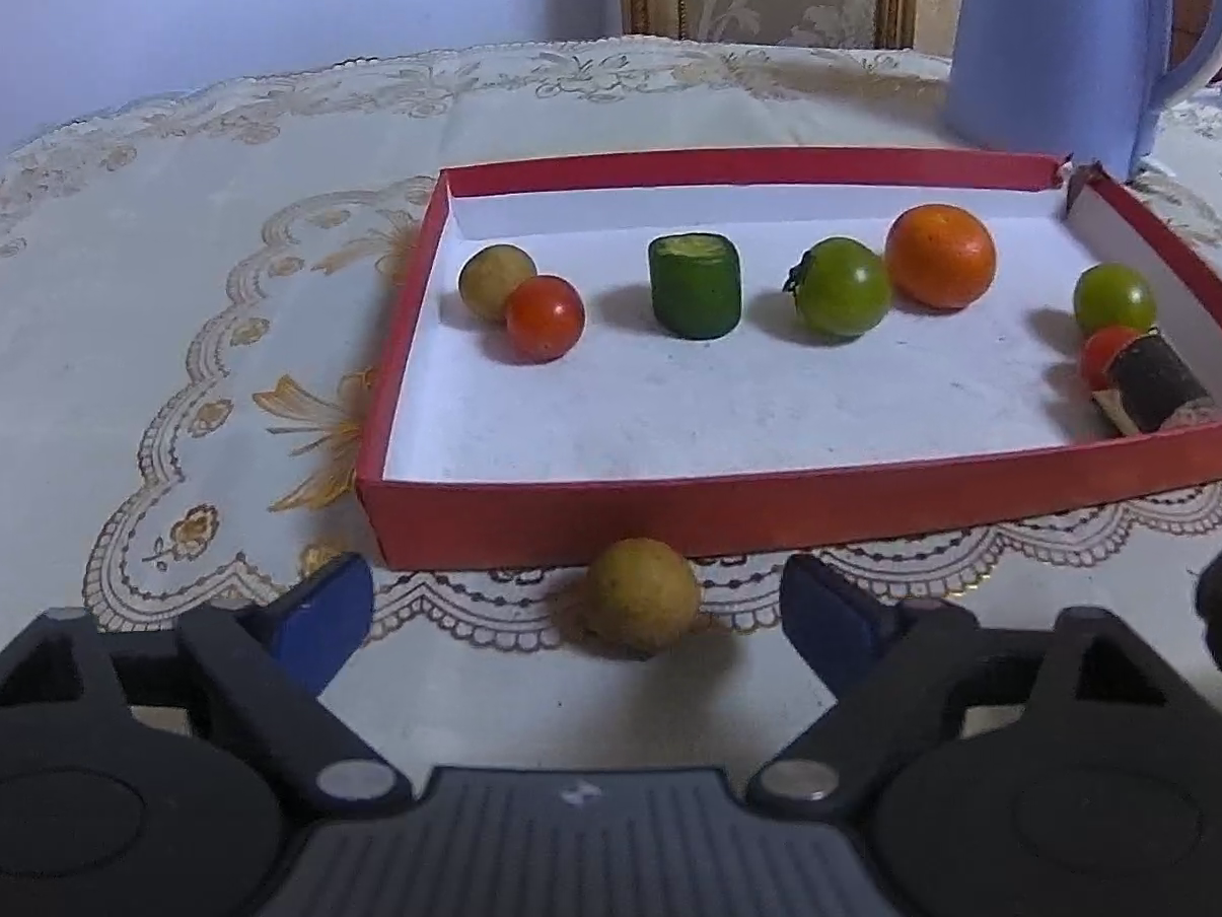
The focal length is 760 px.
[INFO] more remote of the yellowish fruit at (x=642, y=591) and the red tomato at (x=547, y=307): The red tomato.
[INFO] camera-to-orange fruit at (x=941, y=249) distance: 25.3 centimeters.
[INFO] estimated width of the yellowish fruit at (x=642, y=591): 2.6 centimeters.
